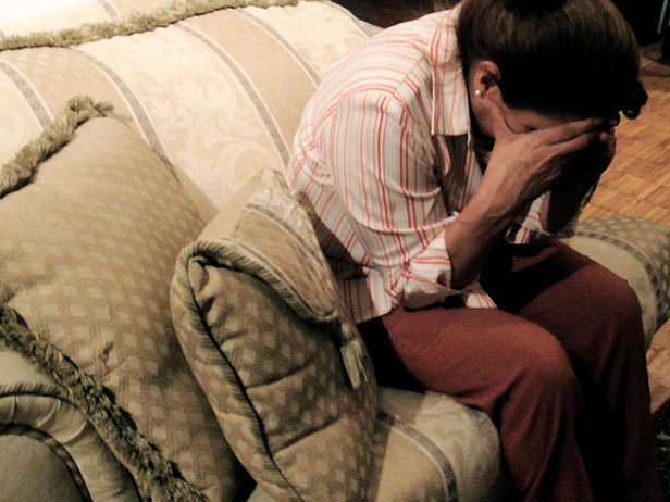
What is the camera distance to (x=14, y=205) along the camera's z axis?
100 cm

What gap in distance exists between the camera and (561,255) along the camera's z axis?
1.36 metres

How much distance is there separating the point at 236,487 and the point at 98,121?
0.53m

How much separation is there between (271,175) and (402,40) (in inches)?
10.0

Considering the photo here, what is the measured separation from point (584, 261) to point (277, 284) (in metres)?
0.61

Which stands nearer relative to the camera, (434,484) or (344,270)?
(434,484)

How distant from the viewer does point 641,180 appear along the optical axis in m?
2.64

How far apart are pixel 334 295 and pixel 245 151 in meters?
0.37

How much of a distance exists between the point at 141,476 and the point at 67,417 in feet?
0.34

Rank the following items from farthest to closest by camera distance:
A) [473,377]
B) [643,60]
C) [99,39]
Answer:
1. [643,60]
2. [99,39]
3. [473,377]

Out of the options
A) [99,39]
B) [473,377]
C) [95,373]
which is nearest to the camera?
[95,373]

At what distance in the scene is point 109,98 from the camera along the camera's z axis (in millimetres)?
1297

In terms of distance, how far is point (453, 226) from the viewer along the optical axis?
1.15 meters

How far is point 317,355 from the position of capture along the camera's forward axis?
100cm

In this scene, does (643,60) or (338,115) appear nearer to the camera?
(338,115)

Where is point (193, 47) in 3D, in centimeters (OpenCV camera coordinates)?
(-22, -32, 140)

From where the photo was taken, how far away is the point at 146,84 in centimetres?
133

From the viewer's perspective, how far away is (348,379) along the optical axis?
106 centimetres

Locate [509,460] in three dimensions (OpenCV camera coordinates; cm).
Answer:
(23, 28, 114)

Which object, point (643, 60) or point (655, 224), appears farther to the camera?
point (643, 60)

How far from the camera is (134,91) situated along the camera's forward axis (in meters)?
1.32

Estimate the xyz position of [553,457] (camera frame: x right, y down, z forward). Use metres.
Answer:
(0.28, 0.27, 1.11)

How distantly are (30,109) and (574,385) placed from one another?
82cm
